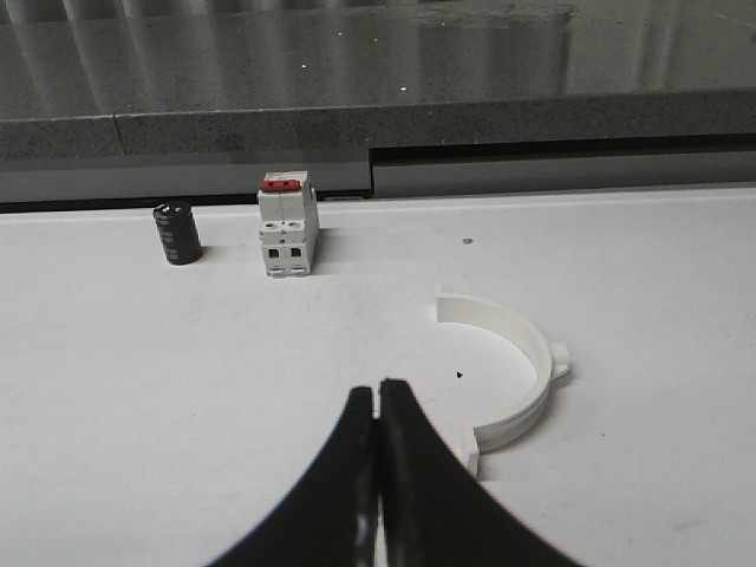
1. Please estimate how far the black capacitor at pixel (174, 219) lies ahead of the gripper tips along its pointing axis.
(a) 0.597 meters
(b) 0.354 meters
b
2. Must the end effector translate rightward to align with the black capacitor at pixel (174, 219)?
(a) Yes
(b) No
b
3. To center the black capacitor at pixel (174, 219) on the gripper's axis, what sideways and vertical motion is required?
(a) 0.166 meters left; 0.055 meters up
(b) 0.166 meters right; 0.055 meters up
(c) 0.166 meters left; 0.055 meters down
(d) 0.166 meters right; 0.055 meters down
c
